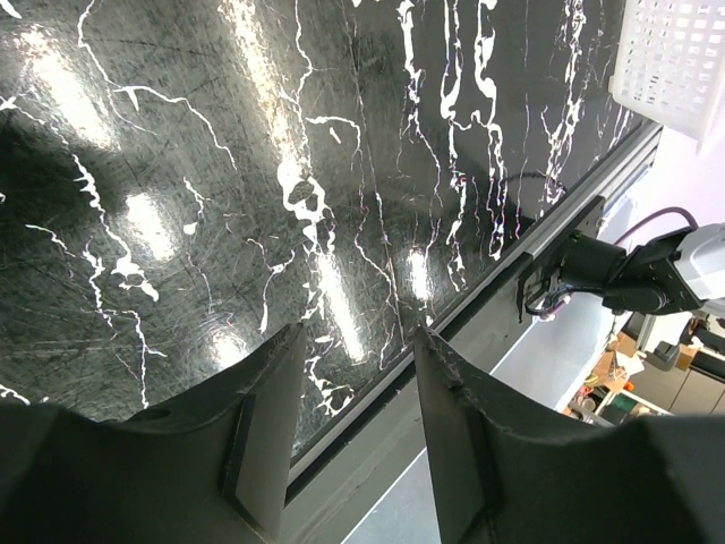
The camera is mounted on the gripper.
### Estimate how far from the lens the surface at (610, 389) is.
3107 millimeters from the camera.

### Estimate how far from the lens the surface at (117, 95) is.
159 millimeters from the camera.

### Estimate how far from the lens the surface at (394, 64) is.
246 millimeters from the camera.

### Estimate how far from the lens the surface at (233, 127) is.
195 millimeters from the camera.

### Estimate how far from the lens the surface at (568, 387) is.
892 millimeters from the camera.

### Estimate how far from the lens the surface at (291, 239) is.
242 millimeters from the camera.

